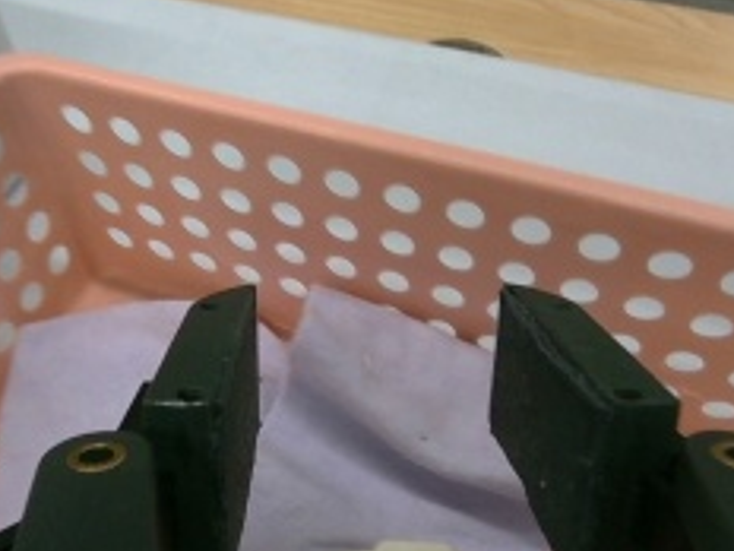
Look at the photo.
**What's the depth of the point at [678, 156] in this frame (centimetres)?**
Approx. 27.3 cm

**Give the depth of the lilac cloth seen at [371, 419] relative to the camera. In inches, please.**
Approx. 6.5 in

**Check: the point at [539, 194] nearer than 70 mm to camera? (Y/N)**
N

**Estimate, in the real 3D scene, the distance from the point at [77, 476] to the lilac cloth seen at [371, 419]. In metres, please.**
Approx. 0.107 m

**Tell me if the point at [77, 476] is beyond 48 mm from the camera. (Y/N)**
Y

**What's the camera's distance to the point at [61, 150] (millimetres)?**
Approx. 189 mm

